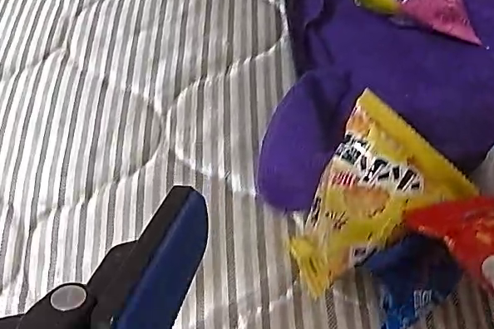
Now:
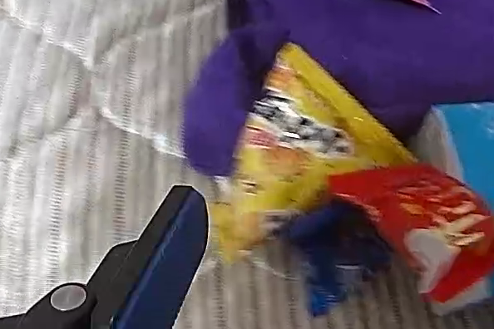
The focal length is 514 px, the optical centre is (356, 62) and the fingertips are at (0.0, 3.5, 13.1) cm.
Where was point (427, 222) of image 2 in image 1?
out of view
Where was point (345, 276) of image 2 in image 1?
[417, 301]
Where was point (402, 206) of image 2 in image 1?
[475, 236]
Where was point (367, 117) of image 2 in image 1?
[434, 154]
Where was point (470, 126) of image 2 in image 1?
out of view
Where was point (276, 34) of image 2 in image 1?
[340, 76]
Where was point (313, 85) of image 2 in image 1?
[385, 127]
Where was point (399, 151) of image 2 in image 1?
[465, 185]
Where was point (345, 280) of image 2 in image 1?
[418, 305]
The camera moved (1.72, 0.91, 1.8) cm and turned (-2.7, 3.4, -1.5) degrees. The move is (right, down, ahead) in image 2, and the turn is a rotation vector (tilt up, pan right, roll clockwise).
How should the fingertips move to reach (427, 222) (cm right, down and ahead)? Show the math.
In image 1: out of view, so can't triangulate
Depth ~ 16.2 cm
Right of the camera ~ 2.4 cm
Down from the camera ~ 5.3 cm
From the fingertips = (right, down, depth) - fingertips = (2.4, 5.3, 16.2) - (0.0, 3.5, 13.1) = (2.4, 1.8, 3.1) cm
Between the fingers? no
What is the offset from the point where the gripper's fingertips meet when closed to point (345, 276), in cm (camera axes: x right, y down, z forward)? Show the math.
In image 1: (417, 301)
Lens distortion: too large to triangulate
Depth ~ 20.0 cm
Right of the camera ~ -0.4 cm
Down from the camera ~ 8.9 cm
From the fingertips = (right, down, depth) - fingertips = (-0.4, 8.9, 20.0) - (0.0, 3.5, 13.1) = (-0.4, 5.4, 6.9) cm
Between the fingers? no
